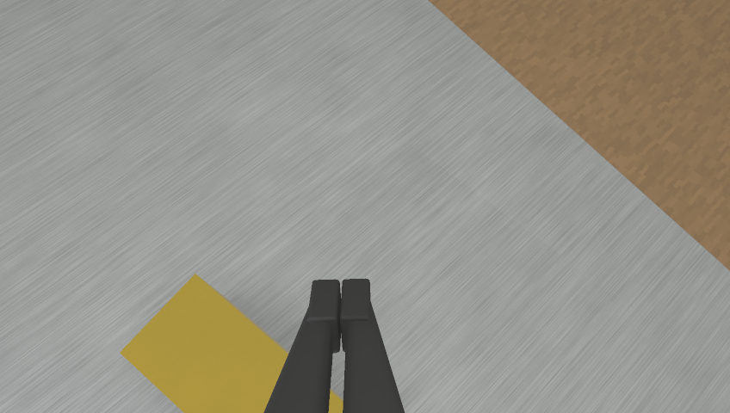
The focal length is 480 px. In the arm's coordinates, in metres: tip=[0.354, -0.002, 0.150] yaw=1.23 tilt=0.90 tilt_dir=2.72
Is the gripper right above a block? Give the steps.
Block: pixel (210, 354)
Going straight down, the gripper lands at: (334, 338)
Offset right in the image ≈ -0.055 m
Offset up in the image ≈ -0.011 m
Image right, in the arm's axes = (cos(yaw), sin(yaw)) = (cos(1.23), sin(1.23)) = (0.334, 0.942)
Image up, in the arm's axes = (-sin(yaw), cos(yaw)) = (-0.942, 0.334)
Move = offset right · image right + offset up · image up = -0.055 · (0.334, 0.942) + (-0.011) · (-0.942, 0.334) = (-0.008, -0.055) m
New position = tip + move = (0.354, -0.002) + (-0.008, -0.055) = (0.346, -0.057) m
Length of the move = √((-0.008)² + (-0.055)²) = 0.056 m
Lined up (within 0.02 m)? 0.056 ≥ 0.02, so no
